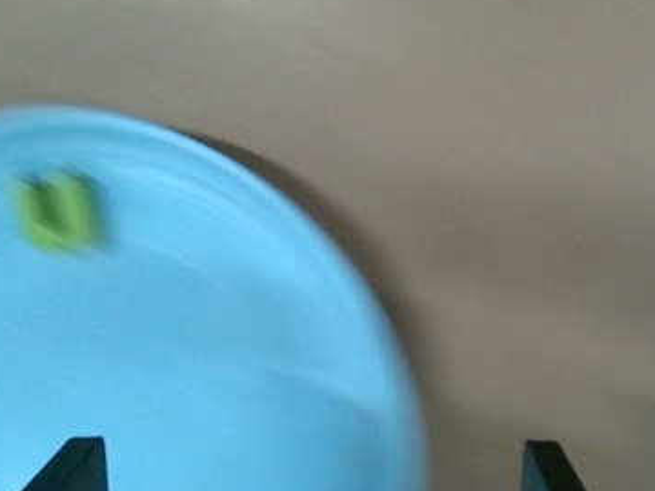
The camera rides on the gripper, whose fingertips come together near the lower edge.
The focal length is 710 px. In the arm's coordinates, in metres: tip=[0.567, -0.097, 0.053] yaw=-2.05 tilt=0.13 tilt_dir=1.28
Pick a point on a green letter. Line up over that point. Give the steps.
Green letter: pixel (59, 211)
Where the gripper would land: (344, 403)
Gap right in the image ≈ -0.087 m
Gap up in the image ≈ 0.057 m
Image right, in the arm's axes = (cos(yaw), sin(yaw)) = (cos(-2.05), sin(-2.05)) = (-0.461, -0.887)
Image up, in the arm's axes = (-sin(yaw), cos(yaw)) = (0.887, -0.461)
Move = gap right * image right + gap up * image up = -0.087 * (-0.461, -0.887) + 0.057 * (0.887, -0.461) = (0.091, 0.051) m
New position = tip + move = (0.567, -0.097) + (0.091, 0.051) = (0.658, -0.046) m
Distance to move = sqrt(0.091^2 + 0.051^2) = 0.104 m
Lined up to begin with (within 0.02 m)? 0.104 >= 0.02, so no
